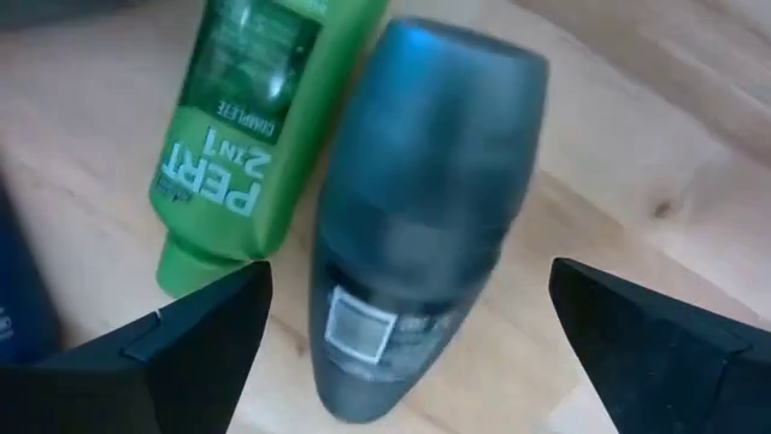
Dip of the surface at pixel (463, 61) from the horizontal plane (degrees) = 12
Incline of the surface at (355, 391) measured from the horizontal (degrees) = 18
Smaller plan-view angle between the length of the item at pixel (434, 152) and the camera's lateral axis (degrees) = 75
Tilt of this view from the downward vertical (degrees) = 18
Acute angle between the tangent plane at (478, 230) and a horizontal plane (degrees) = 27
